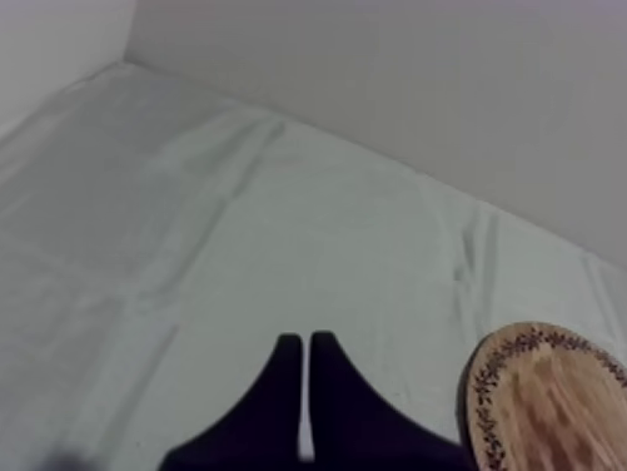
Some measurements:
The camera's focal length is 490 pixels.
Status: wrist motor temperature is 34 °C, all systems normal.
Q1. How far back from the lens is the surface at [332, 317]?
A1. Roughly 40.7 centimeters.

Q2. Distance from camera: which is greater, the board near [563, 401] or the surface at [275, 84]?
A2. The surface at [275, 84] is the farther one.

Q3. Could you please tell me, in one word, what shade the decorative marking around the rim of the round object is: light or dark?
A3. Dark

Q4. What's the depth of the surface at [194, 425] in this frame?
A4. It's 28.3 centimeters away.

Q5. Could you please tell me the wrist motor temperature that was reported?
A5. 34 °C

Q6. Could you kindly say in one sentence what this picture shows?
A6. The picture shows dark gripper fingers over a pale, wrinkled surface, with part of a round, brown, decorated object on the right.

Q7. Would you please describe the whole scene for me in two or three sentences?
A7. A pale, creased covering is spread over a flat surface, with a plain greyish wall behind it. A round, tan-brown object with a patterned border is partly in view at the lower right. The dark fingers of a gripper reach in from the bottom of the picture.

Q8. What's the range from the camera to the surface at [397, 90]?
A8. 64.2 centimeters.

